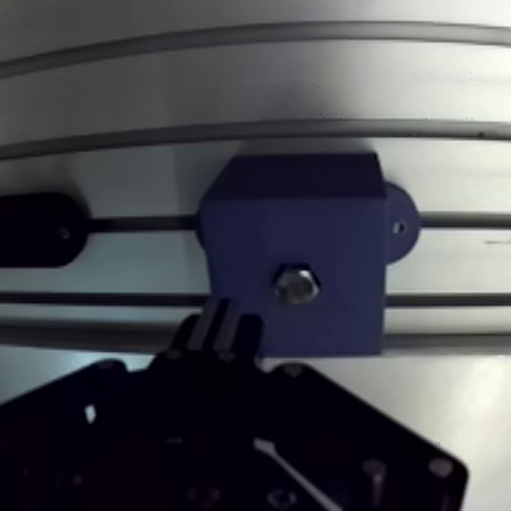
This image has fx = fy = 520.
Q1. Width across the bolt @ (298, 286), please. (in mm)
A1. roughly 19 mm

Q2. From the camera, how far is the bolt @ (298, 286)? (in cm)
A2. roughly 21.2 cm

